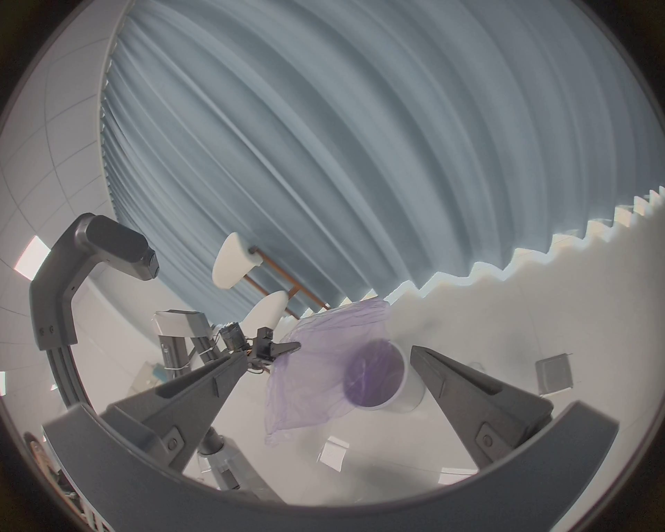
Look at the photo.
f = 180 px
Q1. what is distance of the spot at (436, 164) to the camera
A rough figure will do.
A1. 48cm or so.

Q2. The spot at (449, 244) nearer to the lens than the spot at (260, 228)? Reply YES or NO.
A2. YES

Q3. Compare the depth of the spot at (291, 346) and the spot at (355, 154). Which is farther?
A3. The spot at (355, 154) is the more distant one.

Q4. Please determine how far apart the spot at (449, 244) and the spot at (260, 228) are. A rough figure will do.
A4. Straight line: 89cm.

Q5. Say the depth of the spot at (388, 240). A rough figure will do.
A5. 71cm or so.

